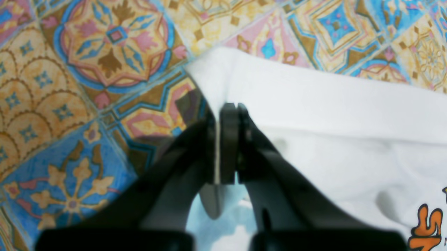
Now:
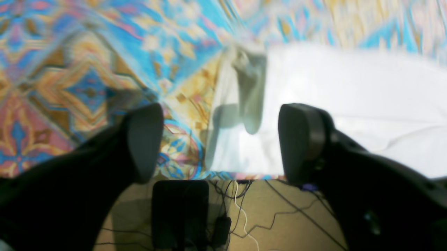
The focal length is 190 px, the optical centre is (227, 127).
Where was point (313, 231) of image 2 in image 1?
out of view
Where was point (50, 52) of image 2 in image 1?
out of view
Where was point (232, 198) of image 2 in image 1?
out of view
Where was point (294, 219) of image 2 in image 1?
out of view
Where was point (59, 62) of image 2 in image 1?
out of view
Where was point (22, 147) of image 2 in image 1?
out of view
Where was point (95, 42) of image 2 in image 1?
out of view
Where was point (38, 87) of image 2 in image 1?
out of view
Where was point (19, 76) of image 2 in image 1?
out of view
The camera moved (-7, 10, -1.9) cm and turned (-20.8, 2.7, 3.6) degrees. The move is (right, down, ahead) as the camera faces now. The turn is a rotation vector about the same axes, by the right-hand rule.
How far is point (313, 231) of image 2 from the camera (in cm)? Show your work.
Match in image 1: out of view, so can't triangulate
Depth ≈ 127.6 cm
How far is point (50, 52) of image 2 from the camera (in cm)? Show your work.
Match in image 1: out of view, so can't triangulate
Depth ≈ 15.2 cm
